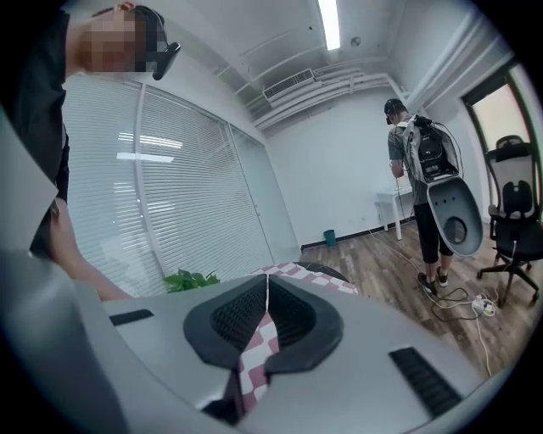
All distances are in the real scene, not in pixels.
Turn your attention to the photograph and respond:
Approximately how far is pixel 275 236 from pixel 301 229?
1.020 meters

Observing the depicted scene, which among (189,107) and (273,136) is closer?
(189,107)

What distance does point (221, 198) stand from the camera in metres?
1.096

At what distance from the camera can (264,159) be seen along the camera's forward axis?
2.262m

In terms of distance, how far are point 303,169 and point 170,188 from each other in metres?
2.315

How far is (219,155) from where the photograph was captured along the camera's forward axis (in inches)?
47.61

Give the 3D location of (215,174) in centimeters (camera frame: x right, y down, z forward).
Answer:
(-50.9, -37.0, 110.7)

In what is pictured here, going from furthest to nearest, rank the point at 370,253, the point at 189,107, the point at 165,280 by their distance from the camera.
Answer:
the point at 370,253 → the point at 189,107 → the point at 165,280

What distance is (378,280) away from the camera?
41.96 inches

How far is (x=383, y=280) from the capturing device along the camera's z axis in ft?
3.419

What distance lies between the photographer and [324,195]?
2.394m

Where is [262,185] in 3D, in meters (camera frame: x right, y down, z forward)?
(-0.123, -0.432, 1.882)

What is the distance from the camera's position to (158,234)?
1.851 feet

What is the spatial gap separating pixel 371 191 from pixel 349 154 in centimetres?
83.5

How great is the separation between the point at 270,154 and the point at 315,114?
4.289 feet

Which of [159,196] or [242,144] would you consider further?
[242,144]

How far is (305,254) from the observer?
2.411 metres

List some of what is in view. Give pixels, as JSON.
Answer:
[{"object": "backpack rig", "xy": [420, 161]}]
